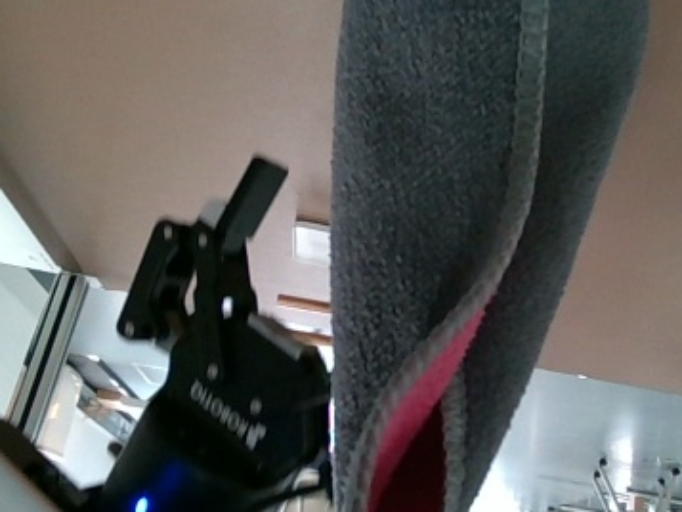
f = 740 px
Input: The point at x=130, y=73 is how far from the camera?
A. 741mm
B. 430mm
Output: A
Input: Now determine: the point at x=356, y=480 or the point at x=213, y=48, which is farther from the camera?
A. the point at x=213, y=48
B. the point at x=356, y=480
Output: A
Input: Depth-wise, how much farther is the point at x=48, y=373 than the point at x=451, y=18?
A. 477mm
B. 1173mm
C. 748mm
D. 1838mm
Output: B
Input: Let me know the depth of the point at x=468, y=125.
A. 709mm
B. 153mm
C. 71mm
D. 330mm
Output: B
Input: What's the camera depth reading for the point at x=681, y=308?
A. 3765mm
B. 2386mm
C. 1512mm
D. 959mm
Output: D
